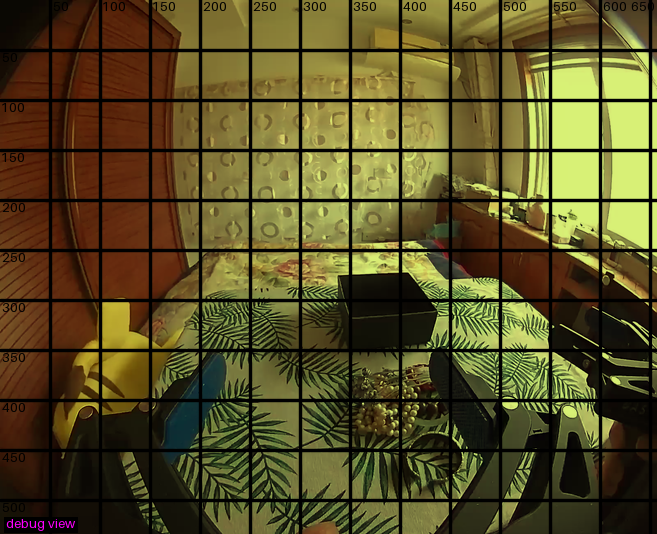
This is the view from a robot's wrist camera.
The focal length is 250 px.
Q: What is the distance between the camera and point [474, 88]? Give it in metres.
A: About 1.49 m
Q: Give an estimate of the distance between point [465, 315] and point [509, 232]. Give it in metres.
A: About 1.38 m
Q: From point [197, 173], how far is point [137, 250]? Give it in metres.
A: About 1.37 m
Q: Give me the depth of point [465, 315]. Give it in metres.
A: About 0.41 m
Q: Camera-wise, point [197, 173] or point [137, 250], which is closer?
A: Point [137, 250]
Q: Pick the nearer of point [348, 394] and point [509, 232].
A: Point [348, 394]
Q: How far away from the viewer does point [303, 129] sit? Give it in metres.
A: About 1.84 m
